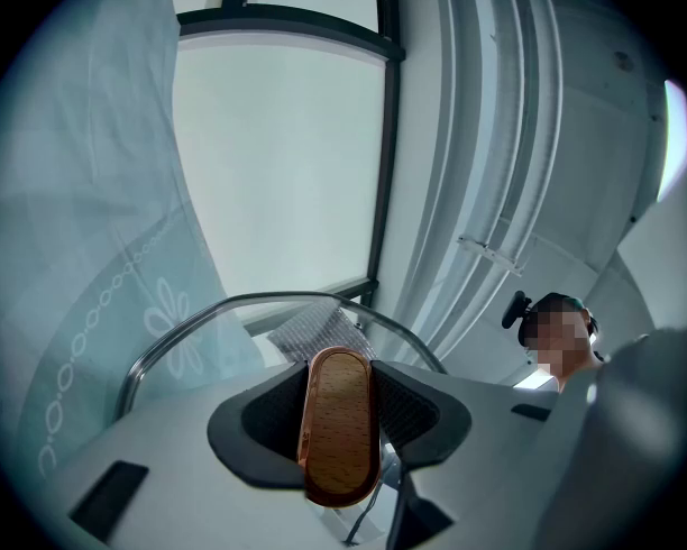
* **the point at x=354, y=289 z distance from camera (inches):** 54.4
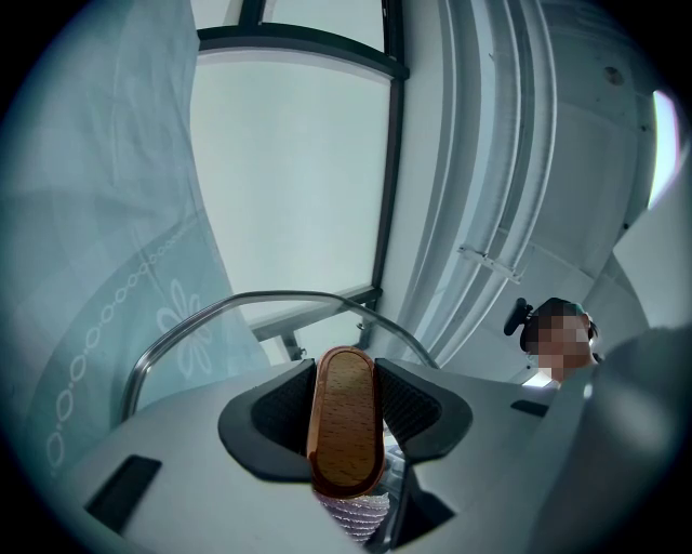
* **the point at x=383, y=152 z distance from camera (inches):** 35.2
